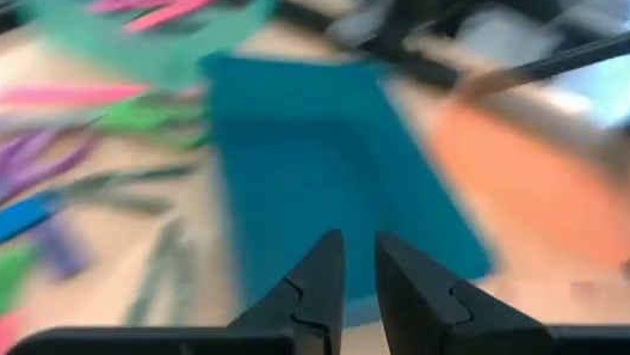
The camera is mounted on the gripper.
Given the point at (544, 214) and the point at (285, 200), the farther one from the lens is the point at (544, 214).
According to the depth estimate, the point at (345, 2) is 65.7 centimeters from the camera.
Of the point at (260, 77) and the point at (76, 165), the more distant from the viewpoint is the point at (260, 77).
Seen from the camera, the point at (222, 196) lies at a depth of 33.2 centimeters.
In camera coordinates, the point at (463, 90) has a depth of 53.0 centimeters.
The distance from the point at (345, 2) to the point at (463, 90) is 26.6 centimeters.
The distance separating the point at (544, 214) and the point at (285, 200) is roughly 30.4 centimeters.
